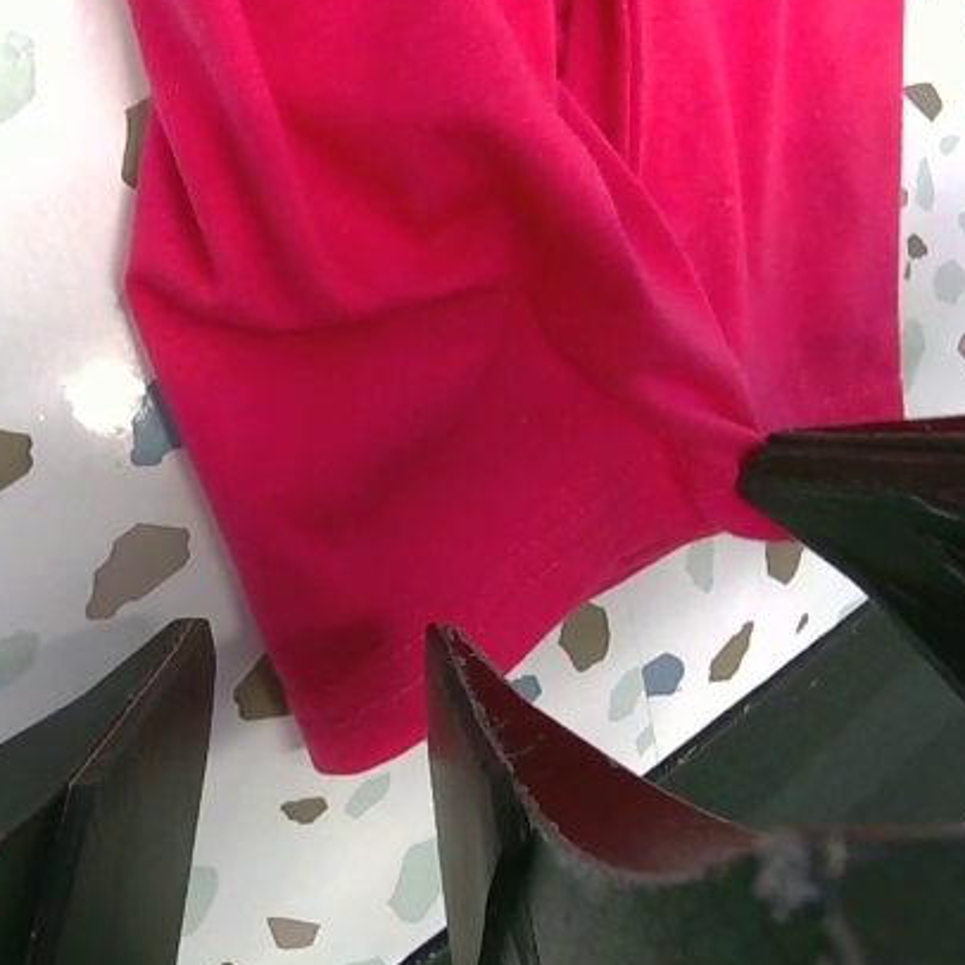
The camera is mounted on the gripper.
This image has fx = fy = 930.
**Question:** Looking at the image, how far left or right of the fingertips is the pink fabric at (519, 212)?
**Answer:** 0.03 m right

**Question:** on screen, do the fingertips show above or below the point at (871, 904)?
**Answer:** above

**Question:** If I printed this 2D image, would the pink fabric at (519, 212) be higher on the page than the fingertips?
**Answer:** yes

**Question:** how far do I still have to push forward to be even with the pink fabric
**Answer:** approx. 0.05 m

